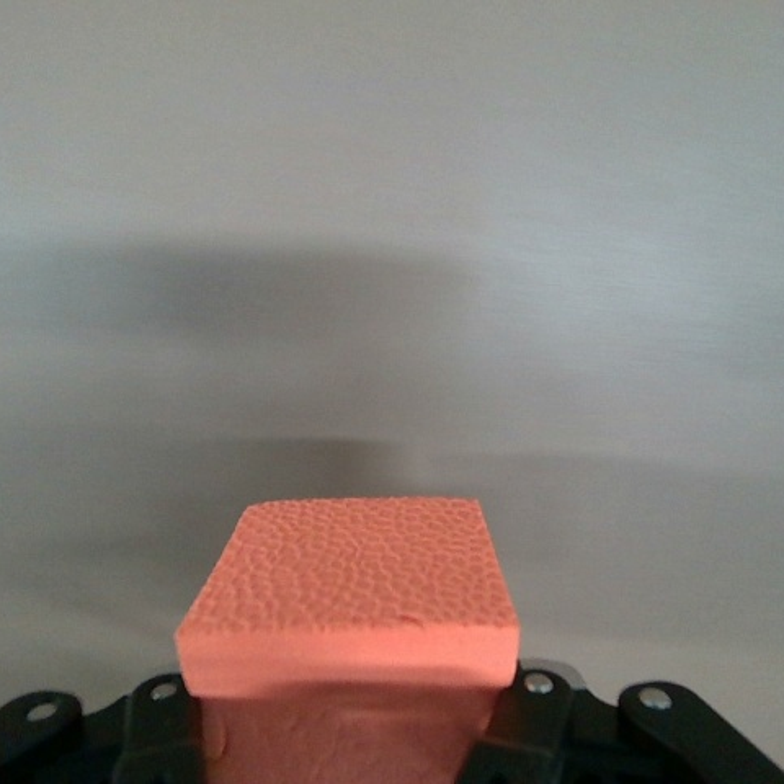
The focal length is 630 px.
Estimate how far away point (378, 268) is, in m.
0.219
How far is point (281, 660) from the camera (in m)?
0.110
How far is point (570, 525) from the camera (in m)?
0.232
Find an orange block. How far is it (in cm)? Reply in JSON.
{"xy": [347, 637], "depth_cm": 11.0}
